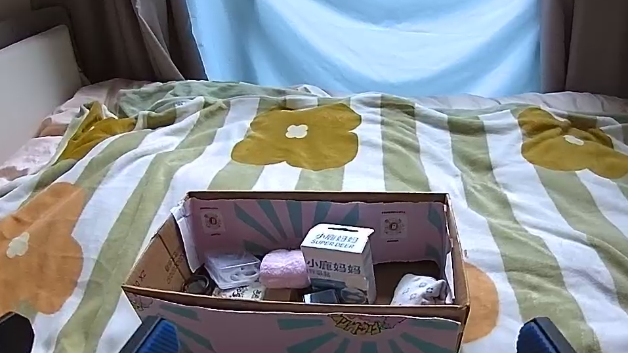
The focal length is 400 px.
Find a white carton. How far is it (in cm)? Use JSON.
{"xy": [340, 262], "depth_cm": 39.7}
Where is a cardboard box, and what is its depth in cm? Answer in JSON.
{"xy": [302, 337], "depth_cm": 32.9}
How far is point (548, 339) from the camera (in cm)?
9.6
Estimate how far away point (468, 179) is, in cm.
66.9
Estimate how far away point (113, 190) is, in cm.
57.8
